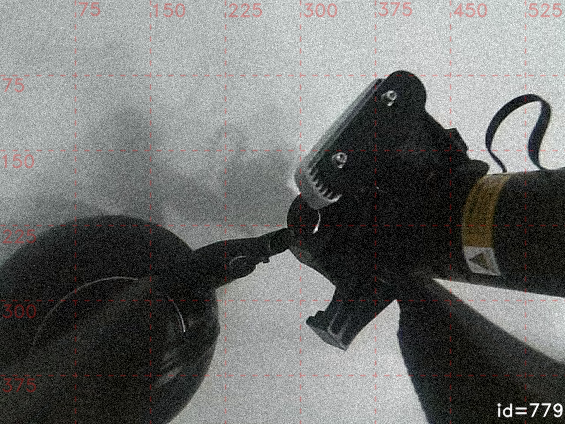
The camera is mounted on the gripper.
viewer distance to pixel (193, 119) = 0.375 metres
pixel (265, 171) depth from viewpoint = 0.384 metres
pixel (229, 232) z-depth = 0.373 metres
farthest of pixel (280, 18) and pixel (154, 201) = Pixel (280, 18)
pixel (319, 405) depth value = 0.384 metres
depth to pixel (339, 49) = 0.427 metres
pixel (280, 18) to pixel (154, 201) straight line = 0.172 metres
